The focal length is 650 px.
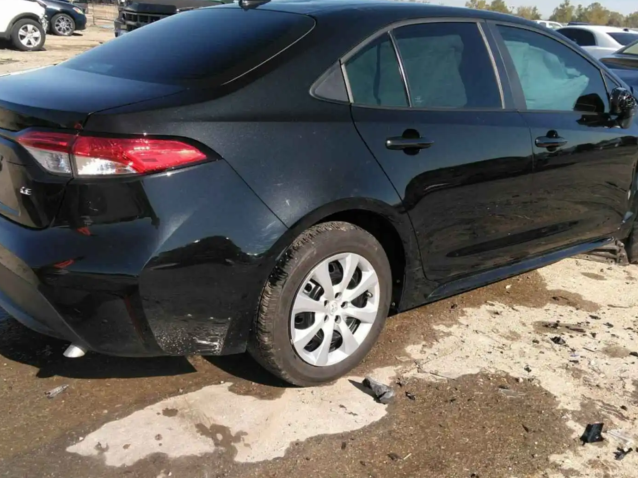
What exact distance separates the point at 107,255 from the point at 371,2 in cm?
191

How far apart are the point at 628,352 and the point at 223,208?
247 centimetres

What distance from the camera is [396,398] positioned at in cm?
301

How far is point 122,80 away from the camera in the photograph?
8.95 ft

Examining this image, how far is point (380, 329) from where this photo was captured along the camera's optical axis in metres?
3.18

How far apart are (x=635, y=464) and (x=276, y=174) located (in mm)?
1868

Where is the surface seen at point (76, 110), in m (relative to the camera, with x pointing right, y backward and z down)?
(-0.90, -2.38, -0.48)

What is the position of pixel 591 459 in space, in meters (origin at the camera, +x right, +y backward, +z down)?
(1.10, -2.71, 0.89)

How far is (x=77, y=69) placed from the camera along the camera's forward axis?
3.03 meters

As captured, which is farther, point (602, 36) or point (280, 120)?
point (602, 36)

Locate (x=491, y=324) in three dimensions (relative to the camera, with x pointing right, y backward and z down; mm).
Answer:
(990, -3804, 492)

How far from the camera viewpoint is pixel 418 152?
3.02 metres

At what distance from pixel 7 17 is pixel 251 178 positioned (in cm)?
1435

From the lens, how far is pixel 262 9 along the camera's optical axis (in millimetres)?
3285

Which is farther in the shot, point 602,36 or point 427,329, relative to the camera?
point 602,36

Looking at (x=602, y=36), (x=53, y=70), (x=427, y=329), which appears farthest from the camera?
(x=602, y=36)

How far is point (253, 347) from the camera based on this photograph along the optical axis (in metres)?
2.77

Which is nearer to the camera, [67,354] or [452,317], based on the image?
[67,354]

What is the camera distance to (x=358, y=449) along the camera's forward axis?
2651 mm

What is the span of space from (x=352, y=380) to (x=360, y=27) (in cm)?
166

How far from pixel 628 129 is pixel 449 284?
1738 mm

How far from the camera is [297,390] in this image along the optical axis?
119 inches

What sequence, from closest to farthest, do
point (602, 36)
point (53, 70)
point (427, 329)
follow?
point (53, 70)
point (427, 329)
point (602, 36)
